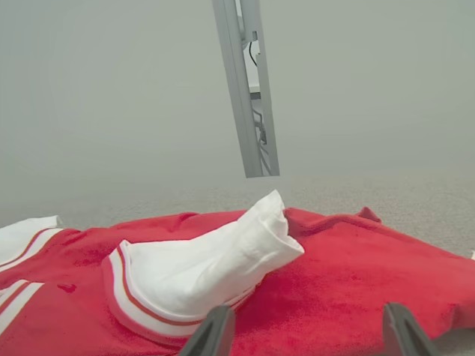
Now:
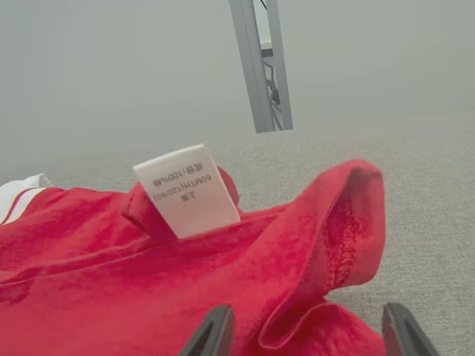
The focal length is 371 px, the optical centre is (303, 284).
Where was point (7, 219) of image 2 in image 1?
[25, 253]
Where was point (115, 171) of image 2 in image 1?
[116, 211]
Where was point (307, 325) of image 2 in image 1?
moved
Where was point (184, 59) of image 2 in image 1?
[180, 107]
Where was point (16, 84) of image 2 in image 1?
[20, 123]
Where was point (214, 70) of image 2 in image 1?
[208, 117]
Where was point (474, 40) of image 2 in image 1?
[442, 97]
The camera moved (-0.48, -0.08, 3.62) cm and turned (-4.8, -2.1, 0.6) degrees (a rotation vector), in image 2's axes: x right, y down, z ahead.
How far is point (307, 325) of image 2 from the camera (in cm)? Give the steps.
Same point in image 1: it moved, so can't triangulate
Depth ≈ 11.9 cm
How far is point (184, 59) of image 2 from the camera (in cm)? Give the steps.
Same point in image 1: (180, 107)
Lens distortion: small
Corrected for the turn = (180, 107) rotated by (4.8, 2.1, -0.6) degrees = (188, 71)
Disparity in y = 71 - 59 = 12 px
Pixels from centre = 71 - 284 = -213 px
Depth = (focal length × move down - pixels from centre × move ahead) / disparity = (371 × (-0.08) - (-213) × 3.62) / 12 = (-29.68 - (-771.06)) / 12 = 741.38 / 12 = 61.8 cm
